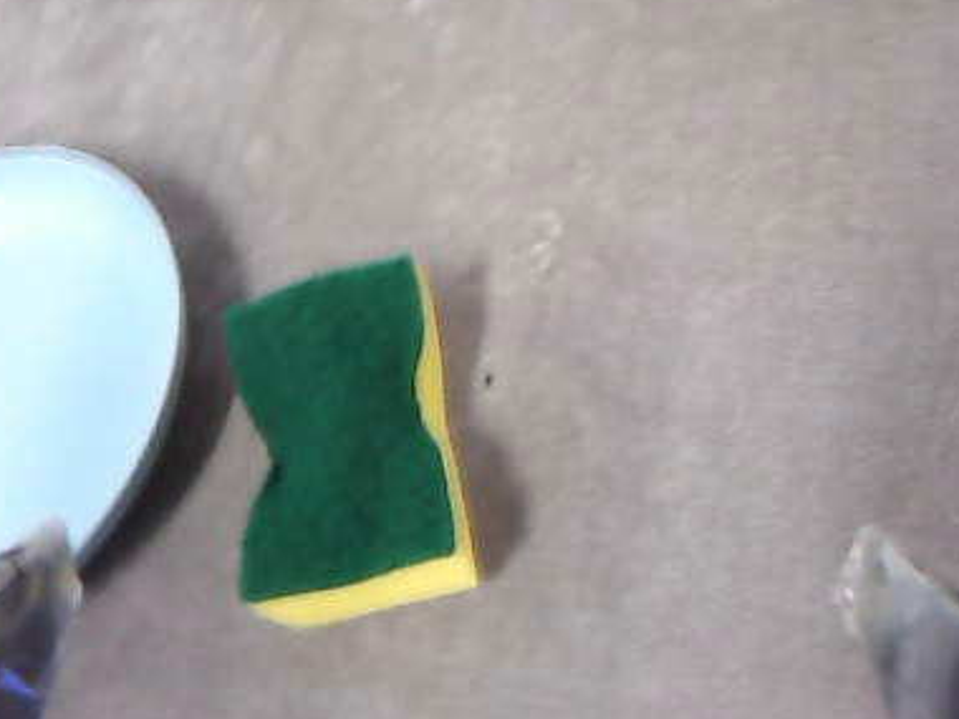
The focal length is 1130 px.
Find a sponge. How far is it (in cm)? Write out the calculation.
Position in the image: (352, 435)
Edges: (308, 279), (366, 614)
Span in pixels = √((366 - 308)² + (614 - 279)²) = 340 px
Real span ≈ 10.3 cm
Depth = focal length · real span / span in pixels = 1130 · 10.3 / 340 = 34.2 cm
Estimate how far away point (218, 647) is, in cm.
35.5
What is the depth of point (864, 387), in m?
0.316
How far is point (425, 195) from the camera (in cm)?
40.0
